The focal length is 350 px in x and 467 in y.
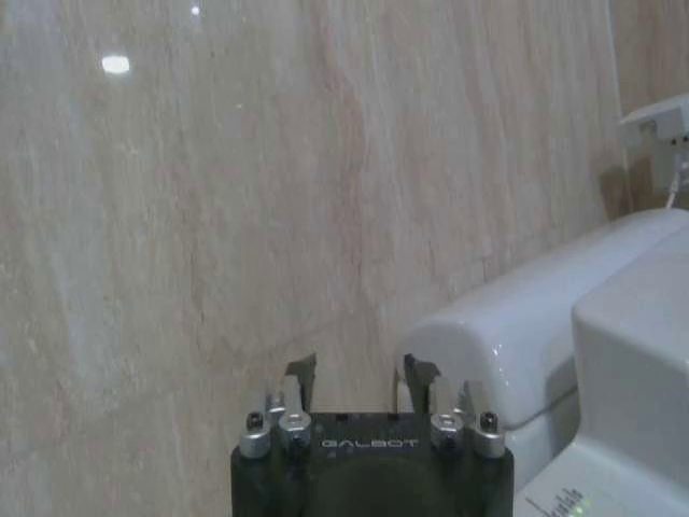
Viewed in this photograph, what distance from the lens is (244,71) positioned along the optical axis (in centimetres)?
35.6

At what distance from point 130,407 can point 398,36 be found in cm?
43.1

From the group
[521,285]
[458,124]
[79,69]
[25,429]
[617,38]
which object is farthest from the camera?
[617,38]

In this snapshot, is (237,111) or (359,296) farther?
(359,296)

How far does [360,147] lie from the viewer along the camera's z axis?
16.52 inches

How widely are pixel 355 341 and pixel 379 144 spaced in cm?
18.2

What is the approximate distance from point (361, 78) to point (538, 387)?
12.36 inches

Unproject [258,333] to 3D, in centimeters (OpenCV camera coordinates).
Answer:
(-9.2, 5.2, 35.4)

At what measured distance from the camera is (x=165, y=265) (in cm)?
31.6

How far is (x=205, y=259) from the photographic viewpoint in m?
0.333

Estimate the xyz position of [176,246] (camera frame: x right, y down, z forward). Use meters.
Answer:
(-0.160, -0.013, 0.321)

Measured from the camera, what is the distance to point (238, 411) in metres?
0.340

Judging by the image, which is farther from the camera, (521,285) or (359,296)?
(359,296)

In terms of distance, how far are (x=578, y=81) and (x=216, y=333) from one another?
0.723 meters

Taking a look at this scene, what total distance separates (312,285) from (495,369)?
19.4 cm

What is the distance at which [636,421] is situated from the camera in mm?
214

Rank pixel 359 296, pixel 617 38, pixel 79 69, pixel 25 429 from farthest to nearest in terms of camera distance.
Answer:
pixel 617 38 → pixel 359 296 → pixel 79 69 → pixel 25 429

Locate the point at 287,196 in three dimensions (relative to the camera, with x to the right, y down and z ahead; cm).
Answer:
(-6.6, -5.5, 37.4)

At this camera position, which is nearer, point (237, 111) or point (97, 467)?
point (97, 467)

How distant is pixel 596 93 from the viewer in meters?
0.695

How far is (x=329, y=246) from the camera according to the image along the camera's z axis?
396mm

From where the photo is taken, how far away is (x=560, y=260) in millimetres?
398

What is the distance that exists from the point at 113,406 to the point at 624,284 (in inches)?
16.34
